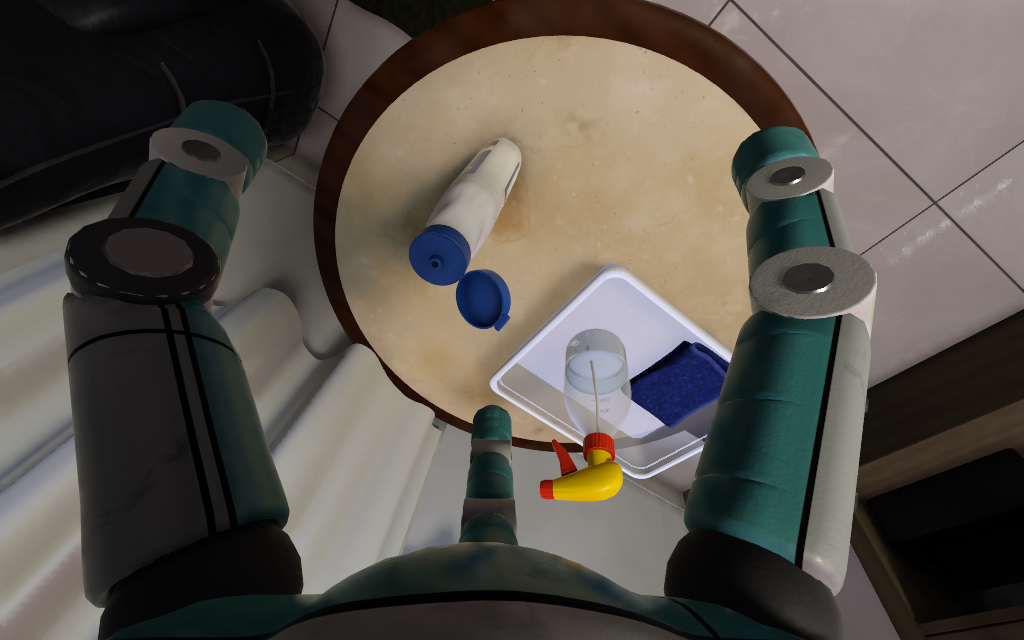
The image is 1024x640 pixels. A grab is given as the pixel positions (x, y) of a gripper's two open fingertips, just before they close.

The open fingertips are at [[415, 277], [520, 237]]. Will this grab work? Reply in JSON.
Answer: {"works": true}

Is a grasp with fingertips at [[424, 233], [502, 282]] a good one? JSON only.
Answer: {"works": false, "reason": "too_narrow"}

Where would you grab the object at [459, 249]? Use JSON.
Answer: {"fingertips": [[448, 291], [489, 232]]}

